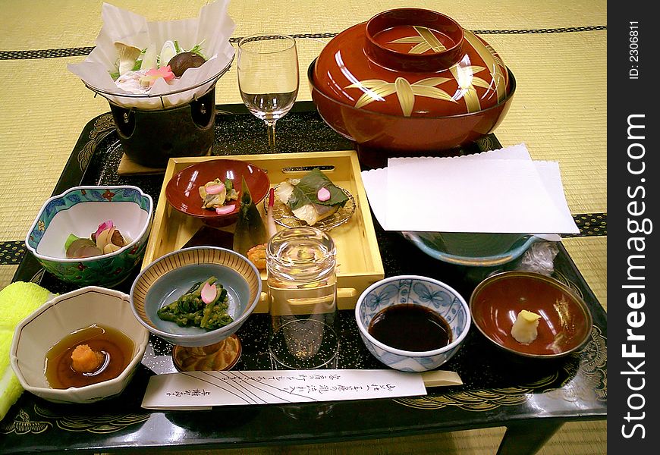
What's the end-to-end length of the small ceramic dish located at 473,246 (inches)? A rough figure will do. 5
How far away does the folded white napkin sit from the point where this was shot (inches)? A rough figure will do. 26
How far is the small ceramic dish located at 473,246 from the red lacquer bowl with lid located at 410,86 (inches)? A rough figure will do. 6
